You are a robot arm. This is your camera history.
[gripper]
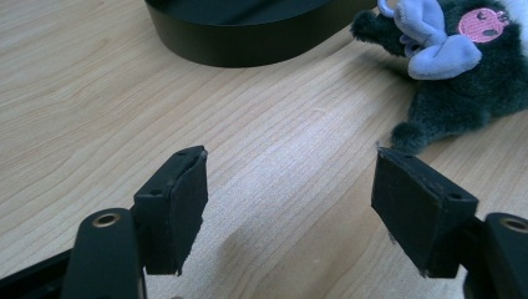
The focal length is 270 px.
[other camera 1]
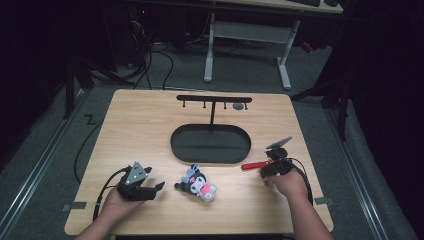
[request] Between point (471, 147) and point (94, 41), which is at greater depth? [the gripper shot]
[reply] point (94, 41)
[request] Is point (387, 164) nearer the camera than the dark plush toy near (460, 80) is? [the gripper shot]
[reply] yep
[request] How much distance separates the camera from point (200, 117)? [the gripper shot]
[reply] 16.1 centimeters
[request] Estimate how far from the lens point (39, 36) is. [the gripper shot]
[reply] 21.7 centimeters
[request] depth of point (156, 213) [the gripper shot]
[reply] 6.8 centimeters
